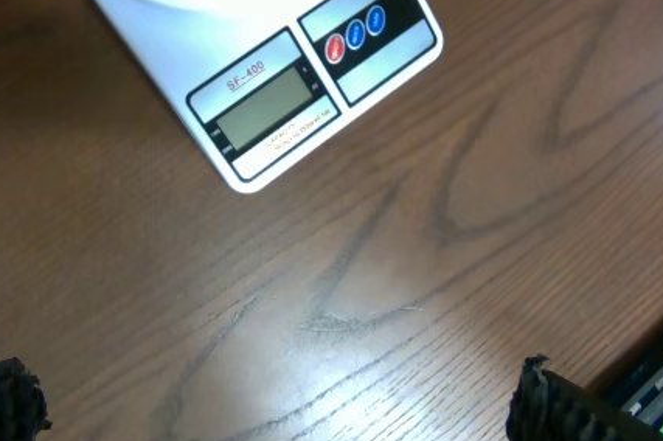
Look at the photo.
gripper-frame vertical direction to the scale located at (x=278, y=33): Up.
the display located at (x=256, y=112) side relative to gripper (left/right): Left.
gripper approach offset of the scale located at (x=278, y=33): 20.9 centimeters.
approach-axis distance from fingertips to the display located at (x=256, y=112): 19.4 centimeters.
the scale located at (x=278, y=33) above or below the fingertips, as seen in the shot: Above.
